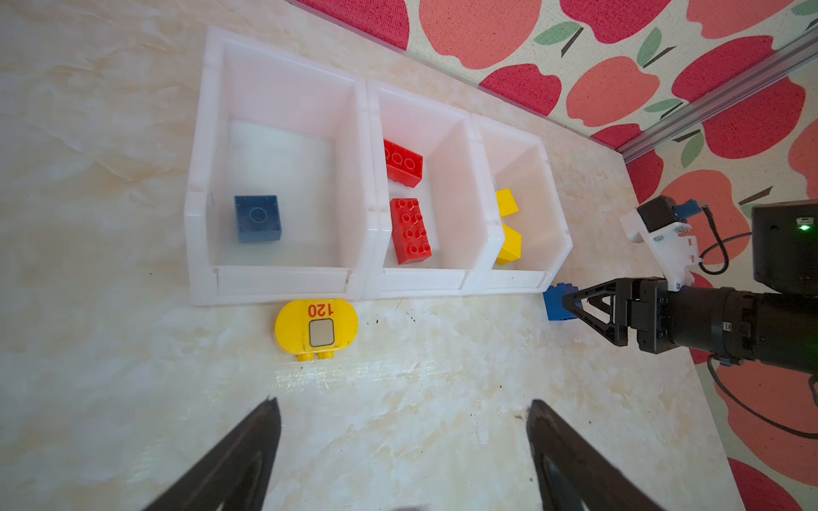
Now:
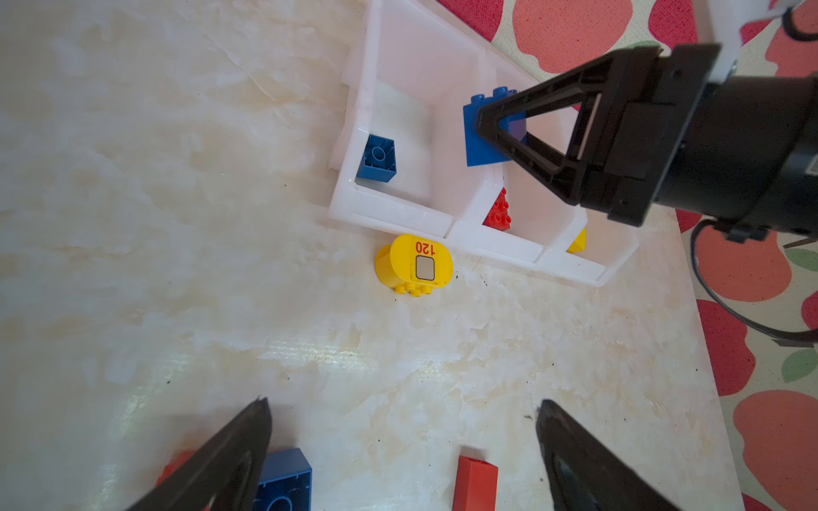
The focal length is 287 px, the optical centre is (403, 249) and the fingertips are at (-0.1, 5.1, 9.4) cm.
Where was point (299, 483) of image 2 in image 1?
out of view
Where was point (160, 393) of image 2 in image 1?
out of view
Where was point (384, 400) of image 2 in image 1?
[294, 486]
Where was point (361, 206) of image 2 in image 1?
[228, 287]
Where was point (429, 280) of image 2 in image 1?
[328, 345]
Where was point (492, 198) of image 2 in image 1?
[384, 242]
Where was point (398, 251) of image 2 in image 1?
[284, 322]
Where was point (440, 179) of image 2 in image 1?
[344, 222]
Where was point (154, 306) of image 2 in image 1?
out of view
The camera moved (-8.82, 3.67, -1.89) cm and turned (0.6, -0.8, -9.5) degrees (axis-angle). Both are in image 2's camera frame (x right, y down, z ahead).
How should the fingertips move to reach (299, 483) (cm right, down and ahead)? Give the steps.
Same point in image 1: out of view, so can't triangulate
Estimated depth ≈ 15.6 cm
Right of the camera ≈ -5.6 cm
Down from the camera ≈ 11.9 cm
Offset = (right, down, depth) − fingertips = (-5.6, 11.9, 15.6) − (-0.1, 5.1, 9.4) = (-5.5, 6.8, 6.2) cm
Between the fingers? no
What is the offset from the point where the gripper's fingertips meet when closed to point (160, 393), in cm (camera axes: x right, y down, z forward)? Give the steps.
Same point in image 1: out of view, so can't triangulate
Estimated depth ≈ 16.7 cm
Right of the camera ≈ -14.2 cm
Down from the camera ≈ 7.9 cm
Offset = (right, down, depth) − fingertips = (-14.2, 7.9, 16.7) − (-0.1, 5.1, 9.4) = (-14.1, 2.8, 7.3) cm
Between the fingers? no
